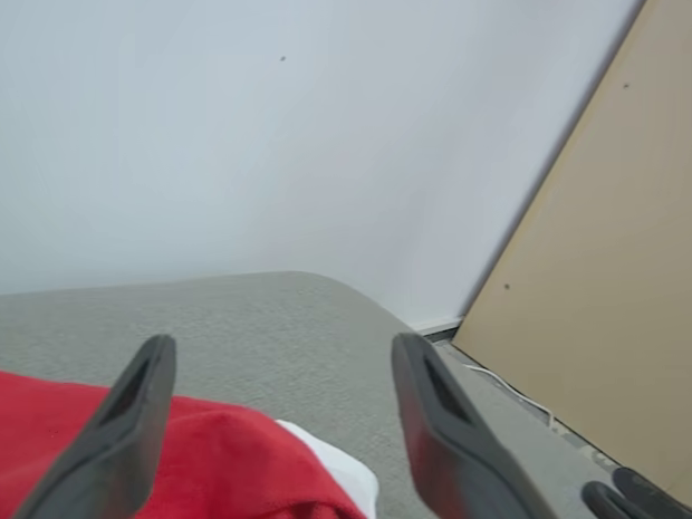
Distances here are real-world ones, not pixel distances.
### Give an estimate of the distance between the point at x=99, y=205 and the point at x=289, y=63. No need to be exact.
27 cm

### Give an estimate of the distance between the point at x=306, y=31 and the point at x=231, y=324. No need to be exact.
36 cm

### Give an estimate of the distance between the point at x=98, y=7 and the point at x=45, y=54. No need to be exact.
6 cm

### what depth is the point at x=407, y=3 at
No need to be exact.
72 cm

